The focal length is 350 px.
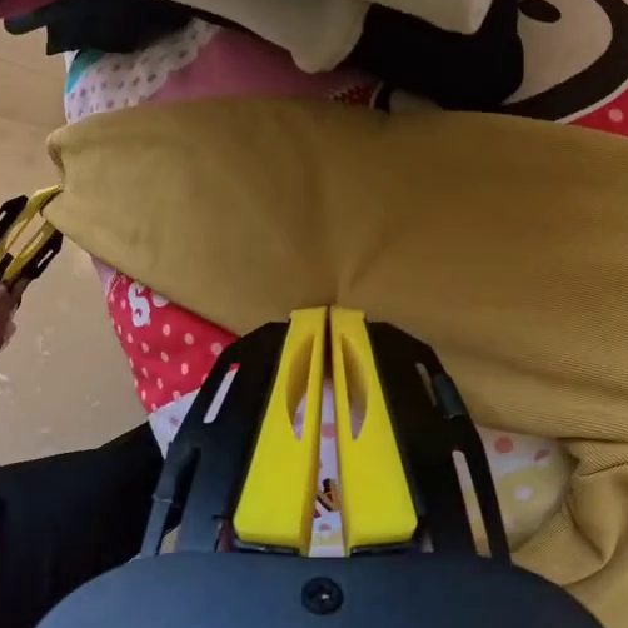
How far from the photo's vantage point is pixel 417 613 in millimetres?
39

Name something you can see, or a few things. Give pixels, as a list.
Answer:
- yellow long sleeve [523, 250]

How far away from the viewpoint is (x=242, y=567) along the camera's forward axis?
0.046 metres

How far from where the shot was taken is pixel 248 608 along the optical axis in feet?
0.134

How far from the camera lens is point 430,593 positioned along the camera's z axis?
0.042 metres

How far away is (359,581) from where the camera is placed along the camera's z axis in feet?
0.145

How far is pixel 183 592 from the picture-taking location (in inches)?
1.66
